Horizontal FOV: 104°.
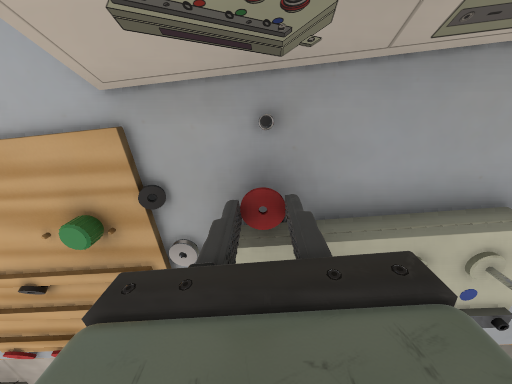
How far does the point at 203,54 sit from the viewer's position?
0.128 metres

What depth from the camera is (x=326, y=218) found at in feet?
0.654

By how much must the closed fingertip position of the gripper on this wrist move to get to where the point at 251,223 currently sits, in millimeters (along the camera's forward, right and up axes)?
(2, -9, -13)

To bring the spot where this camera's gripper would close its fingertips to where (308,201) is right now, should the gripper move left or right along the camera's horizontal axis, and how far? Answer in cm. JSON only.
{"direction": "right", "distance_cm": 4.5}

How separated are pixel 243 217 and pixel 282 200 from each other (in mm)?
35

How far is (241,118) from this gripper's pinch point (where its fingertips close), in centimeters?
7.5

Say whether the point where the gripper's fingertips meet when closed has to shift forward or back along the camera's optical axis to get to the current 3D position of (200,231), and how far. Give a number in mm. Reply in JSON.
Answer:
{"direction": "forward", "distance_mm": 46}

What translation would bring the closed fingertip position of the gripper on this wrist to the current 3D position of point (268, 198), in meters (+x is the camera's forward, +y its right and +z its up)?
(-0.007, 0.004, 0.008)

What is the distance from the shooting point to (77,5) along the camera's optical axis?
0.094 meters

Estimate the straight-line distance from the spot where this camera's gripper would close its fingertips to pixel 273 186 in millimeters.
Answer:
32

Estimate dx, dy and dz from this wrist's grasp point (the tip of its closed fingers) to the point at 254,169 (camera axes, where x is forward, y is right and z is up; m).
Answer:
(0.018, -0.007, 0.033)

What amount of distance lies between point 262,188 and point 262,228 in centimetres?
3.6

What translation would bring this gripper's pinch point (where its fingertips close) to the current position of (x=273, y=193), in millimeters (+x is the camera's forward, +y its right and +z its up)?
(-9, 8, 12)

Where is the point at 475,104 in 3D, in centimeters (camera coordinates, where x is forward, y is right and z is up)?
(15.6, 17.1, 6.8)

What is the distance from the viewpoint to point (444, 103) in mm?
156

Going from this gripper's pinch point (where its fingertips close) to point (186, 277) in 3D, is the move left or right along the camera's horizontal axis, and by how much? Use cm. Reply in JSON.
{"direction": "left", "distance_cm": 3.1}

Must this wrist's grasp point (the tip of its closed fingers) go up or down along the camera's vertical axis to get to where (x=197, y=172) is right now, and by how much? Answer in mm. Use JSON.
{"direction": "up", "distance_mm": 31}

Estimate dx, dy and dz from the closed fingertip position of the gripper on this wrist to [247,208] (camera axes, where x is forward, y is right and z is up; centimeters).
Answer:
(-0.3, -1.2, 0.0)

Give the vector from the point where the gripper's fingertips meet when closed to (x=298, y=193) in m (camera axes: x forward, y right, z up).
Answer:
(0.026, 0.035, 0.012)

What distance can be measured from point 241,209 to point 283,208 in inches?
1.32
